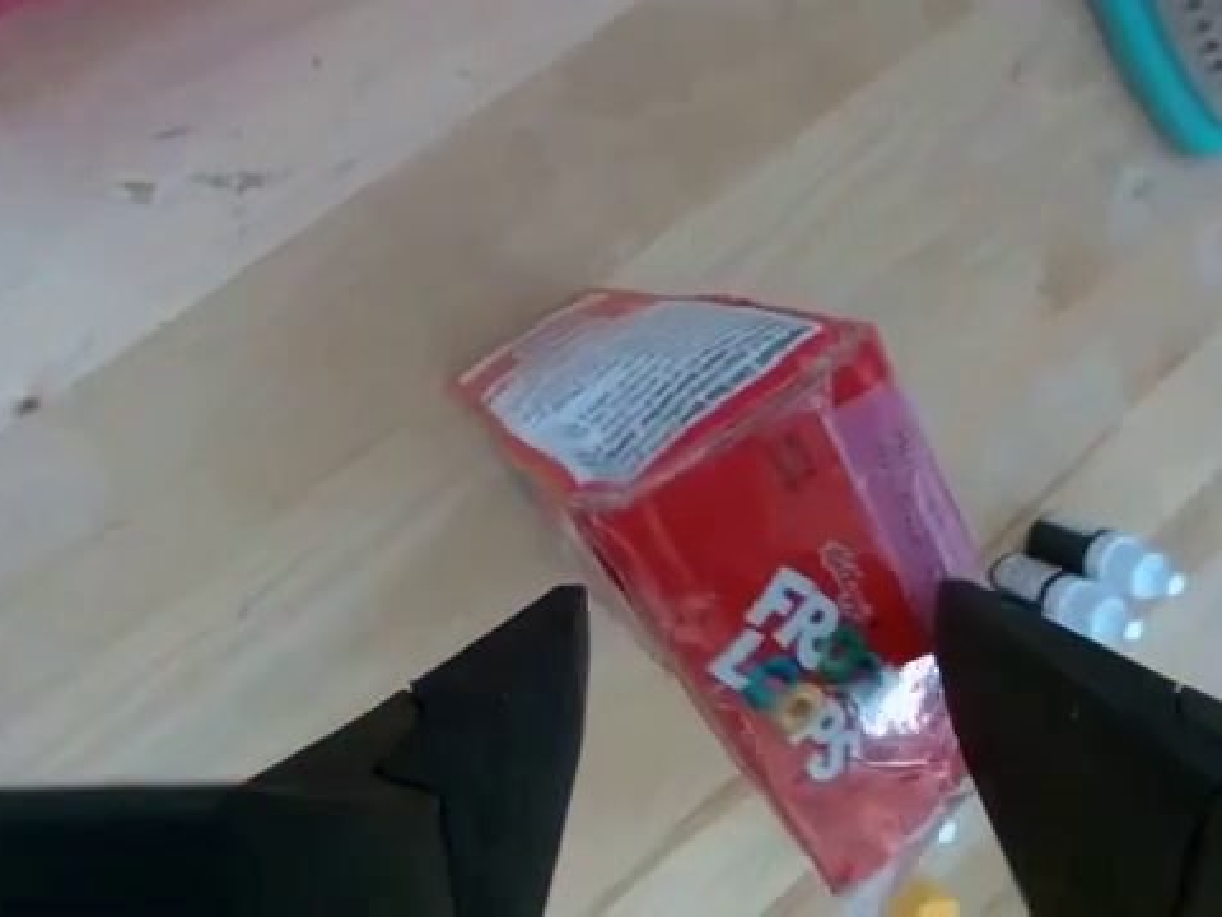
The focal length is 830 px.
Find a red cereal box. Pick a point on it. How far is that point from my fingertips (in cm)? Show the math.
Where the fingertips would meet: at (758, 610), depth: about 11.0 cm
Red cereal box: at (742, 551), depth: about 9.2 cm
Ahead = object depth - fingertip depth = 9.2 - 11.0 = -1.8 cm
Right of the fingertips: about -0.3 cm
Down from the fingertips: about -1.0 cm
Total distance = sqrt(ahead^2 + right^2 + down^2) = sqrt((-1.8)^2 + (-0.3)^2 + (-1.0)^2) = 2.1 cm
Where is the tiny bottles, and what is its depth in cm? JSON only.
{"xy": [1085, 564], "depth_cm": 24.7}
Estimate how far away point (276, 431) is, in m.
0.185
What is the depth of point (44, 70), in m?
0.159
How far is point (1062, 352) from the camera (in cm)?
26.2
